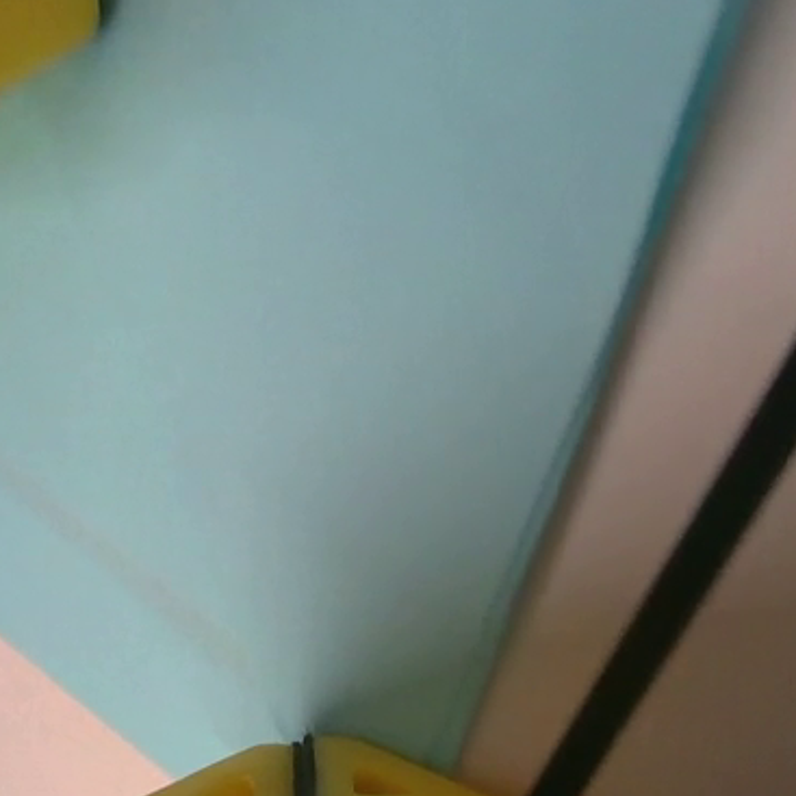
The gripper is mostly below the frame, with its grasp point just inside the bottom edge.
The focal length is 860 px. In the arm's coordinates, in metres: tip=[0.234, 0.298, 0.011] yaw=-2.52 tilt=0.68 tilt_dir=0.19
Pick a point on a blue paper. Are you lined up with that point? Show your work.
Blue paper: pixel (276, 274)
Going straight down, the gripper lands at: (323, 781)
Gap right in the image ≈ -0.004 m
Gap up in the image ≈ 0.055 m
Image right, in the arm's axes = (cos(yaw), sin(yaw)) = (cos(-2.52), sin(-2.52)) = (-0.813, -0.582)
Image up, in the arm's axes = (-sin(yaw), cos(yaw)) = (0.582, -0.813)
Move = gap right × image right + gap up × image up = -0.004 × (-0.813, -0.582) + 0.055 × (0.582, -0.813) = (0.035, -0.042) m
Target = tip + move = (0.234, 0.298) + (0.035, -0.042) = (0.269, 0.256) m
Distance to move = √(0.035² + (-0.042)²) = 0.055 m
Lined up (within 0.02 m)? 0.055 ≥ 0.02, so no
